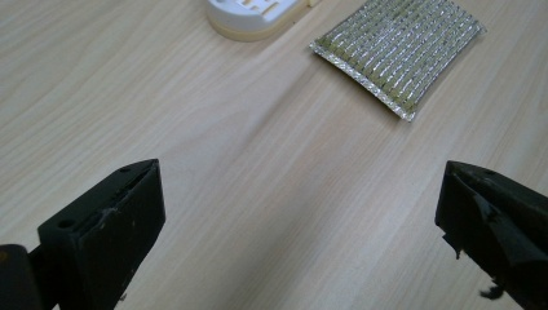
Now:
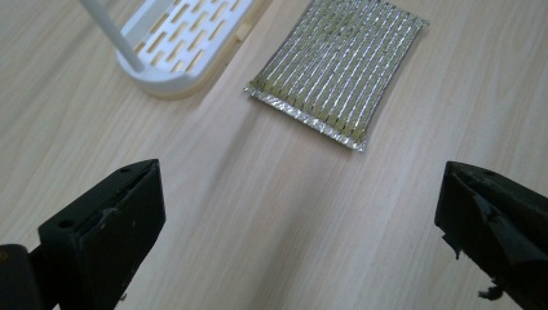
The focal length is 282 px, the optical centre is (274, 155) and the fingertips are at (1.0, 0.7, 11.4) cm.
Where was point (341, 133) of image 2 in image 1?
[394, 101]
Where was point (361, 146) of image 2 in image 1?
[410, 117]
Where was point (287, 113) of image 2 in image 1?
[347, 72]
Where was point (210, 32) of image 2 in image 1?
out of view
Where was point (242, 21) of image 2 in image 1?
out of view
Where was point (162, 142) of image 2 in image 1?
[221, 75]
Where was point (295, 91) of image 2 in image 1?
[358, 54]
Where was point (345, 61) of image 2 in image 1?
[408, 39]
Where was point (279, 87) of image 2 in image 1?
[344, 48]
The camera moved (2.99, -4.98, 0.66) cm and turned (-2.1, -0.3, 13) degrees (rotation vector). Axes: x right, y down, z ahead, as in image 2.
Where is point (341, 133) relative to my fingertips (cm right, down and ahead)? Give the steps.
Same point in image 1: (394, 101)
Lens distortion: small
With the camera's turn undone = (394, 101) rotated by (2.1, 0.3, -13) degrees = (380, 64)
Disparity in y = 64 - 133 = -69 px
Pixels from centre = 64 - 155 = -91 px
Depth = (focal length * move down - pixels from centre * move ahead) / disparity = (282 * (-4.98) - (-91) * 0.66) / (-69) = (-1404.36 - (-60.06)) / (-69) = -1344.3 / (-69) = 19.5 cm
Right of the camera = (x - centre x) * depth / focal length = (341 - 274) * 19.5 / 282 = 4.6 cm
Down from the camera = (y - centre y) * depth / focal length = (133 - 155) * 19.5 / 282 = -1.5 cm
Offset = (right, down, depth) - fingertips = (4.6, -1.5, 19.5) - (1.0, 0.7, 11.4) = (3.6, -2.2, 8.1) cm
Between the fingers? no
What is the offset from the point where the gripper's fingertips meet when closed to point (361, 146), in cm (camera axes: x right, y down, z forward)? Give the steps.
Same point in image 1: (410, 117)
Lens distortion: small
With the camera's turn undone = (410, 117) rotated by (2.1, 0.3, -13) degrees = (400, 76)
Disparity in y = 76 - 146 = -70 px
Pixels from centre = 76 - 155 = -79 px
Depth = (focal length * move down - pixels from centre * move ahead) / disparity = (282 * (-4.98) - (-79) * 0.66) / (-70) = (-1404.36 - (-52.14)) / (-70) = -1352.22 / (-70) = 19.3 cm
Right of the camera = (x - centre x) * depth / focal length = (361 - 274) * 19.3 / 282 = 6.0 cm
Down from the camera = (y - centre y) * depth / focal length = (146 - 155) * 19.3 / 282 = -0.6 cm
Offset = (right, down, depth) - fingertips = (6.0, -0.6, 19.3) - (1.0, 0.7, 11.4) = (5.0, -1.3, 7.9) cm
Between the fingers? no
